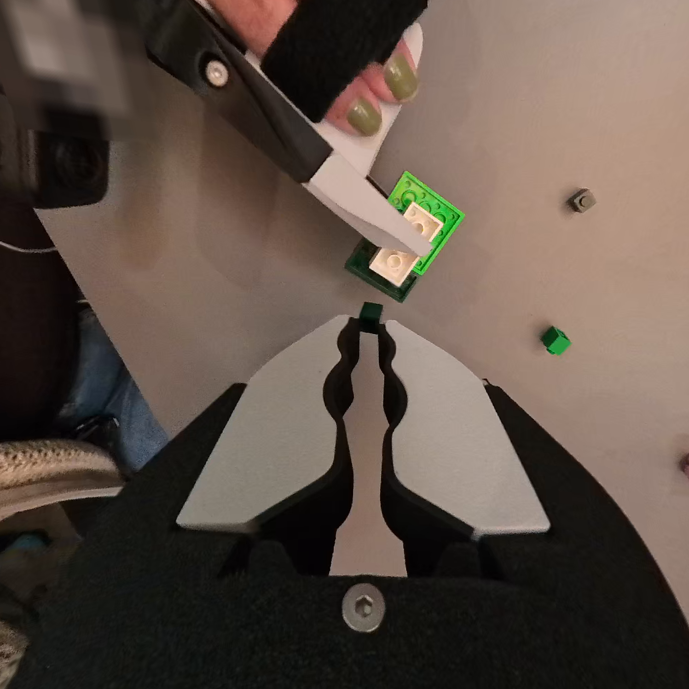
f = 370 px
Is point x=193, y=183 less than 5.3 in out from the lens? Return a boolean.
False

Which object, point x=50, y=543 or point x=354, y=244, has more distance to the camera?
Point x=50, y=543

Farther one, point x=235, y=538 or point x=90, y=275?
Point x=90, y=275

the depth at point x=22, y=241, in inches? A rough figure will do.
11 in

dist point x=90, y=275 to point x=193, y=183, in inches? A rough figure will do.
4 in

